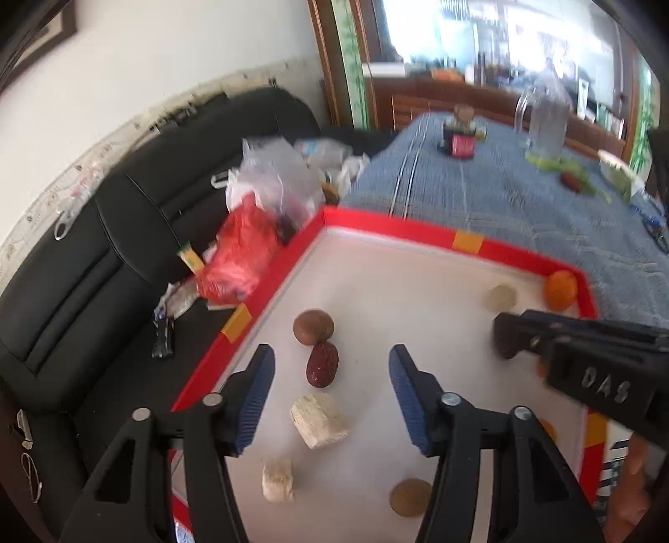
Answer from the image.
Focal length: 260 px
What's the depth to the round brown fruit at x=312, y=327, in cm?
The round brown fruit at x=312, y=327 sits about 16 centimeters away.
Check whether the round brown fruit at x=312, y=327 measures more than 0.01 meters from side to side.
yes
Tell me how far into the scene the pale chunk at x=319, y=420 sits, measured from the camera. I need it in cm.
I'd estimate 12 centimeters.
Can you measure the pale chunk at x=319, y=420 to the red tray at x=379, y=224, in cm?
The distance is about 17 centimeters.
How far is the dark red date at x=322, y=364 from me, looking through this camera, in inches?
Estimated at 6 inches.
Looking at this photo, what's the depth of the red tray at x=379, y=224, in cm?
It's roughly 22 centimeters from the lens.
